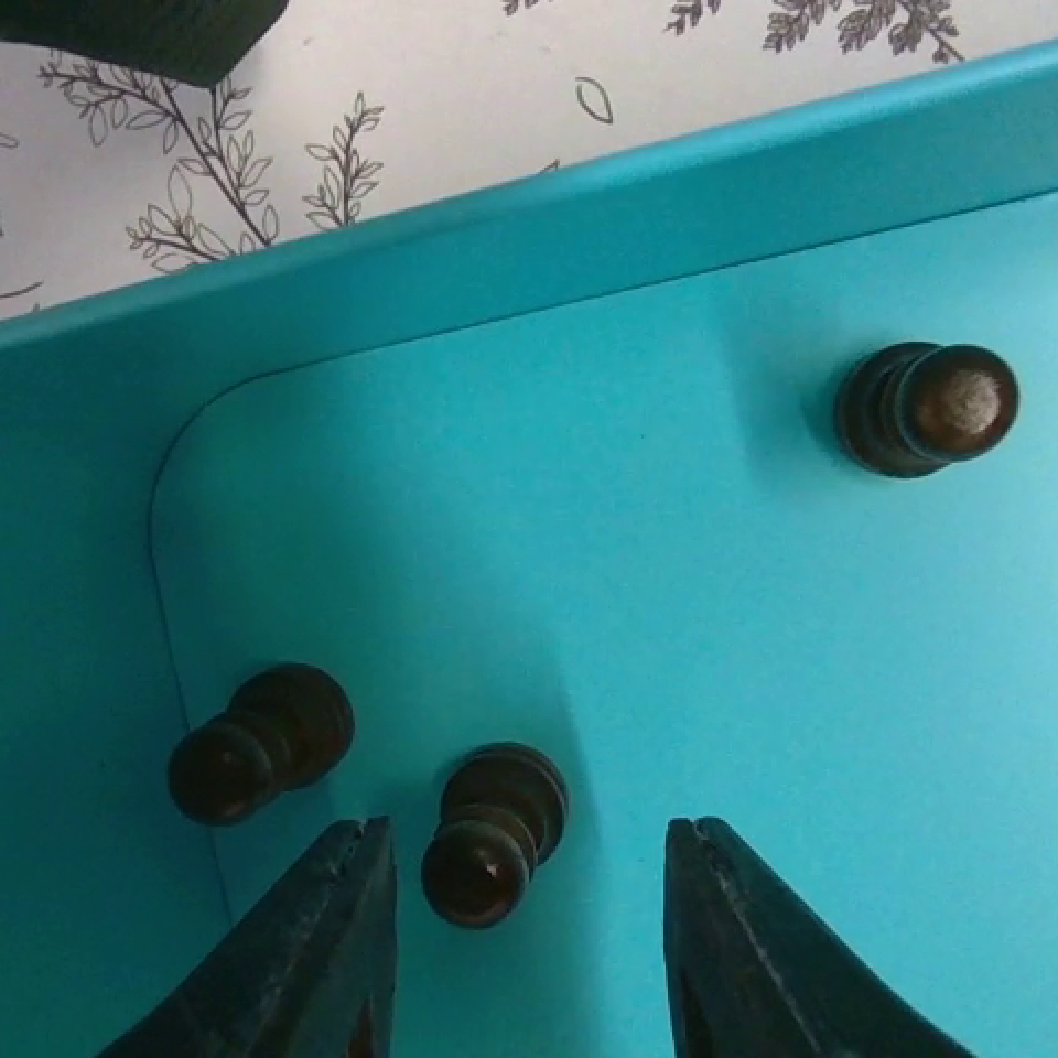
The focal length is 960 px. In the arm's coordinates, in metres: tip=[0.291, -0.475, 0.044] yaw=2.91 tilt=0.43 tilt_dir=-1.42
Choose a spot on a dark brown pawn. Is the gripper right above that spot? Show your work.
Dark brown pawn: at (267, 748)
Where the gripper would land: (541, 836)
Error right in the picture ≈ -0.031 m
Error up in the picture ≈ 0.009 m
Picture right, in the arm's axes = (cos(yaw), sin(yaw)) = (cos(2.91), sin(2.91)) = (-0.973, 0.230)
Picture up, in the arm's axes = (-sin(yaw), cos(yaw)) = (-0.230, -0.973)
Move = error right × picture right + error up × picture up = -0.031 × (-0.973, 0.230) + 0.009 × (-0.230, -0.973) = (0.028, -0.016) m
Goal = tip + move = (0.291, -0.475) + (0.028, -0.016) = (0.319, -0.491) m
Distance to move = √(0.028² + (-0.016)²) = 0.032 m
Lined up (within 0.02 m)? 0.032 ≥ 0.02, so no
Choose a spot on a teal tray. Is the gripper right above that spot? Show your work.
Teal tray: at (424, 452)
Where the gripper would land: (541, 836)
Error right in the picture ≈ -0.017 m
Error up in the picture ≈ 0.043 m
Picture right, in the arm's axes = (cos(yaw), sin(yaw)) = (cos(2.91), sin(2.91)) = (-0.973, 0.230)
Picture up, in the arm's axes = (-sin(yaw), cos(yaw)) = (-0.230, -0.973)
Move = error right × picture right + error up × picture up = -0.017 × (-0.973, 0.230) + 0.043 × (-0.230, -0.973) = (0.007, -0.046) m
Goal = tip + move = (0.291, -0.475) + (0.007, -0.046) = (0.298, -0.521) m
Distance to move = √(0.007² + (-0.046)²) = 0.047 m
Lined up (within 0.02 m)? 0.047 ≥ 0.02, so no
